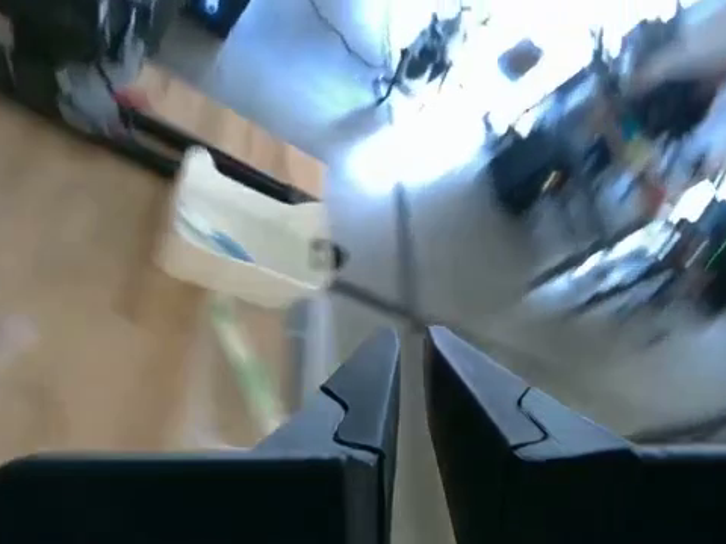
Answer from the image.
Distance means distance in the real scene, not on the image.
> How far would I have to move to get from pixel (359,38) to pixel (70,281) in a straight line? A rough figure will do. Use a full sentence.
The vector from pixel (359,38) to pixel (70,281) has a length of 3.2 metres.
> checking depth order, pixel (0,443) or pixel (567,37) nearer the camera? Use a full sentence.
Out of pixel (0,443) and pixel (567,37), closest to the camera is pixel (0,443).
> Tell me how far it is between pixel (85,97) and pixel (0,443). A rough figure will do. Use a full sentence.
Taking depth into account, pixel (85,97) and pixel (0,443) are 0.4 metres apart.
